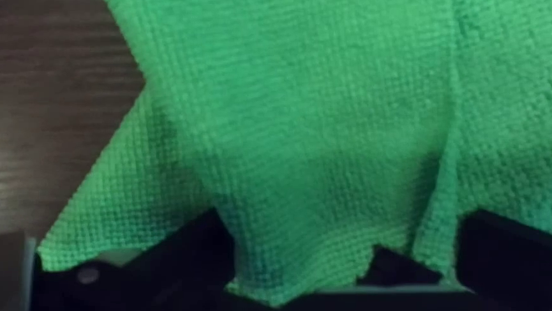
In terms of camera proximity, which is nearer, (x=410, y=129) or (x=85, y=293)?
(x=85, y=293)

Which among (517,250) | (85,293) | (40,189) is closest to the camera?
(85,293)

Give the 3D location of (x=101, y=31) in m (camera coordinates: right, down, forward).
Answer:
(-0.051, -0.036, 0.134)

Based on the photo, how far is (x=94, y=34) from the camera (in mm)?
134

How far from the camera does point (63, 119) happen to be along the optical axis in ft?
0.46

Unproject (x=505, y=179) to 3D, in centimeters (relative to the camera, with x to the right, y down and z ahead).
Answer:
(6.5, 0.7, 13.8)

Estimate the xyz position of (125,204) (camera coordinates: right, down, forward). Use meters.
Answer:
(-0.043, 0.014, 0.134)

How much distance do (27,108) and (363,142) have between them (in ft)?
0.33

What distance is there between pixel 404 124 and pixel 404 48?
21 millimetres

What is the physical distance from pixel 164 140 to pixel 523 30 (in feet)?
0.34

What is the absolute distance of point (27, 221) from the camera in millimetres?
144

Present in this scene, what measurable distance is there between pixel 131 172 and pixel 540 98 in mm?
116

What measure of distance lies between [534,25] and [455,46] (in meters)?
0.02

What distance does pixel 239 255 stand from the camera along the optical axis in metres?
0.13

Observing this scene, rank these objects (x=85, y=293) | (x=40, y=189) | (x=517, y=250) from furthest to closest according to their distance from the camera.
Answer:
(x=40, y=189) > (x=517, y=250) > (x=85, y=293)

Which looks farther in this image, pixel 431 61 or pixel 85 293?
pixel 431 61

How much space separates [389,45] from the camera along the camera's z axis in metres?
0.13

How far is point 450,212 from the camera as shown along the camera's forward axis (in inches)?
5.55

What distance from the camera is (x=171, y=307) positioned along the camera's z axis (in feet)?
0.30

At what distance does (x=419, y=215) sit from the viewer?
0.14 metres

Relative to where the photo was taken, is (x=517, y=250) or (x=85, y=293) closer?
(x=85, y=293)

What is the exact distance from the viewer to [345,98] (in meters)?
0.13

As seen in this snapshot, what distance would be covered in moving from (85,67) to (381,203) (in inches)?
3.80
